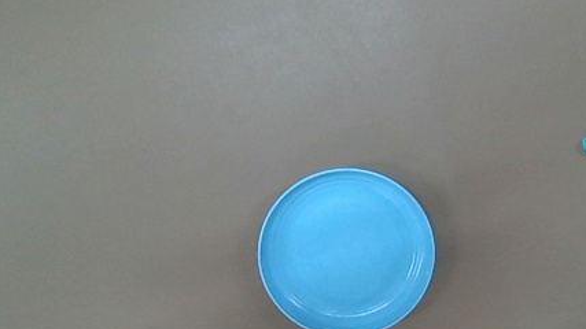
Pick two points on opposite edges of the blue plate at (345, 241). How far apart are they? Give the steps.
True size ≈ 19.7 cm
Edge pixels: (258, 253), (434, 253)
Size in the image = 434 - 258 = 176 px
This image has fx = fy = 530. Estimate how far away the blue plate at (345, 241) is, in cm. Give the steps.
Depth = focal length * true size / size in the image = 530 * 19.7 / 176 = 59.3 cm
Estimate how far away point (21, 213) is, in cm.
60.1
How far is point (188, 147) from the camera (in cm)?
59.2
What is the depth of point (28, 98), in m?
0.577
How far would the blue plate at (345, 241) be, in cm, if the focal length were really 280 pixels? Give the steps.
Depth = focal length * true size / size in the image = 280 * 19.7 / 176 = 31.3 cm
